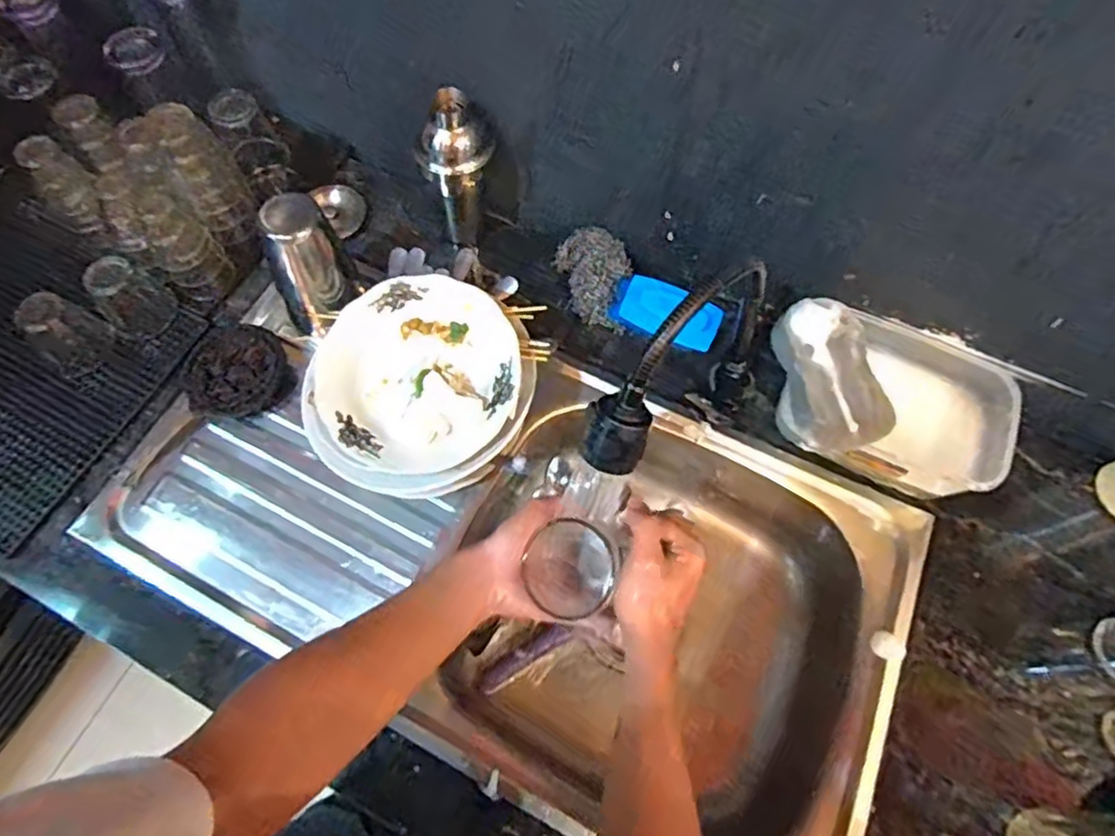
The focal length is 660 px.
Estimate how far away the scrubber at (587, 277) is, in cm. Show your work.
Opposite edges: (592, 226), (592, 325)
True size ≈ 11.3 cm
Size in pixels = 325 − 226 = 99 px
Depth = focal length × true size ÷ size in pixels = 660 × 11.3 ÷ 99 = 75.3 cm
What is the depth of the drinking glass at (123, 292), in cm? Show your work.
Opposite edges: (89, 264), (168, 326)
True size ≈ 11.0 cm
Size in pixels = √((168 − 89)² + (326 − 264)²) = 100 px
Depth = focal length × true size ÷ size in pixels = 660 × 11.0 ÷ 100 = 72.6 cm
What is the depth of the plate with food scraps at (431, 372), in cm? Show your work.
Opposite edges: (301, 385), (532, 385)
True size ≈ 21.1 cm
Size in pixels = 532 − 301 = 231 px
Depth = focal length × true size ÷ size in pixels = 660 × 21.1 ÷ 231 = 60.3 cm
